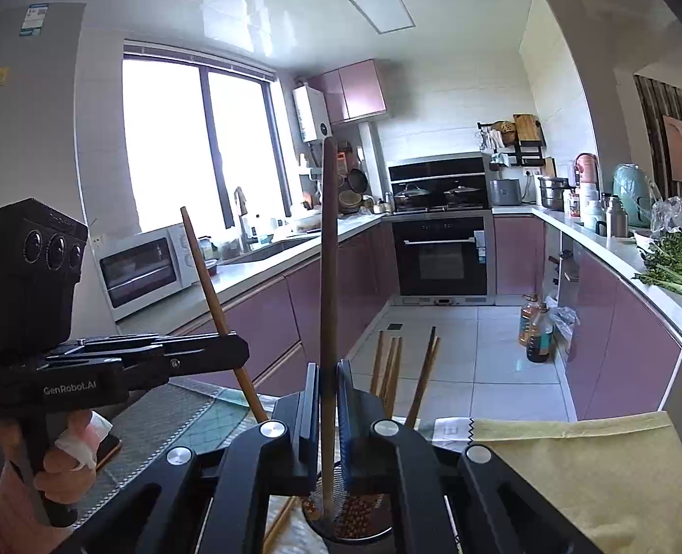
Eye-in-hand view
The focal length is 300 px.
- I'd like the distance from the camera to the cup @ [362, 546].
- ~15.1 centimeters.
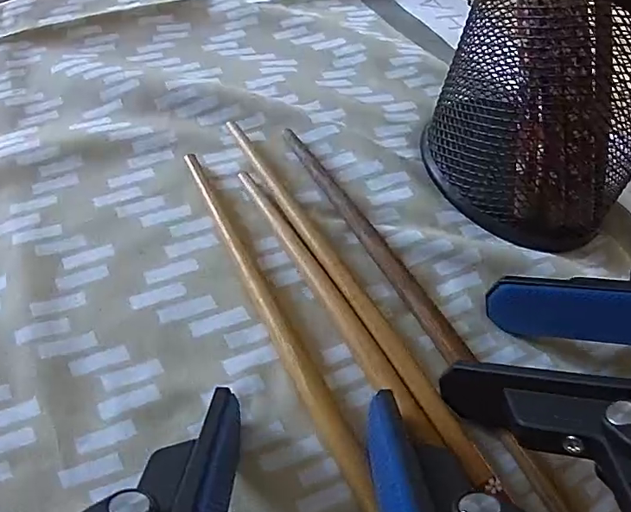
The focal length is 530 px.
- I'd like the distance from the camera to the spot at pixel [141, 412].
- ~12.3 centimeters.
